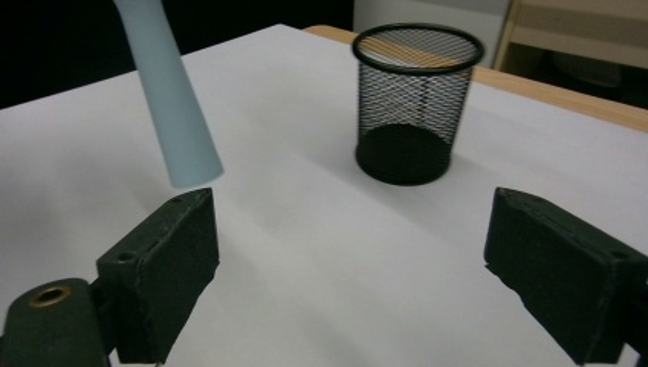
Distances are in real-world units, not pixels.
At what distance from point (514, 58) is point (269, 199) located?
153.6 cm

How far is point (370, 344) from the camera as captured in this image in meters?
0.175

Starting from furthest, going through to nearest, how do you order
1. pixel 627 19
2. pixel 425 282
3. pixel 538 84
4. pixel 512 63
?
pixel 512 63
pixel 627 19
pixel 538 84
pixel 425 282

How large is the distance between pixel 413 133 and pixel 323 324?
13.9 cm

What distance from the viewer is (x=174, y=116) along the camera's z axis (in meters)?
0.174

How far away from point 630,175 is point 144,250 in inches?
13.41

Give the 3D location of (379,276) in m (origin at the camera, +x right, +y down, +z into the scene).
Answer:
(0.035, 0.058, 0.206)

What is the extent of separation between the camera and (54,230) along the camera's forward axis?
0.249 metres

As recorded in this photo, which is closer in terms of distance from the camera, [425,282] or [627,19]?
[425,282]

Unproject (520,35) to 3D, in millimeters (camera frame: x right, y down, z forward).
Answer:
(748, -559, 1252)

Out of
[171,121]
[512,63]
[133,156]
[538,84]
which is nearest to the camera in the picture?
[171,121]

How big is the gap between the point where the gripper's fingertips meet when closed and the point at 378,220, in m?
0.133

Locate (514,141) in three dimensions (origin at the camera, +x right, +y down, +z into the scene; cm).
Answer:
(17.5, -3.8, 30.3)

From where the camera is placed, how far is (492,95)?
1.208 ft

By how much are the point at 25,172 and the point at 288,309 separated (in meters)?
0.292

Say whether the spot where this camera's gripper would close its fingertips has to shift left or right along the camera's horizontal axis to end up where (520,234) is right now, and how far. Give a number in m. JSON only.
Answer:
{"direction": "right", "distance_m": 0.041}

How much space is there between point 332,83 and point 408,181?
0.660 ft

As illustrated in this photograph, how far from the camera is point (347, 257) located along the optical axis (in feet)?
0.713

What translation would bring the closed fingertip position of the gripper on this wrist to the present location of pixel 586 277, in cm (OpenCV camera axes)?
(4.4, 1.3, -4.5)

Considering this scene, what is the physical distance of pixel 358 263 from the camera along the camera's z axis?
213mm

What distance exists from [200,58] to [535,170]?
1.515 feet

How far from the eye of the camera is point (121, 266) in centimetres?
6.0

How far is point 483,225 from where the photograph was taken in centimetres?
23.2

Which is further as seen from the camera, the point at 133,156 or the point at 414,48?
the point at 133,156

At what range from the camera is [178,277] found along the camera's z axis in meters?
0.074

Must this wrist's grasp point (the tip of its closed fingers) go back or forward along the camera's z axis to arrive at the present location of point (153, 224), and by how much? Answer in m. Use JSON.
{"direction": "back", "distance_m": 0.038}

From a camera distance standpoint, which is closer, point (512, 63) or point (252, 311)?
point (252, 311)
